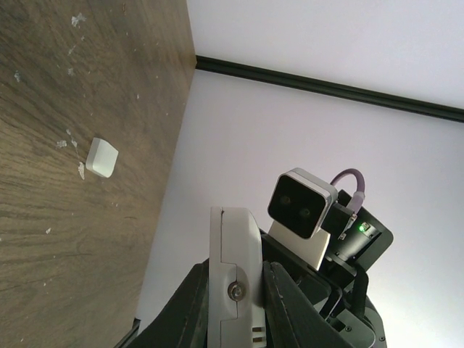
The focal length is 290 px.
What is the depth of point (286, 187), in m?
0.213
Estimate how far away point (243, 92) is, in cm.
84.4
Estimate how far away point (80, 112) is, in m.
0.287
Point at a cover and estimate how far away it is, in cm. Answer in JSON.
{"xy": [101, 157], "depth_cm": 32.9}
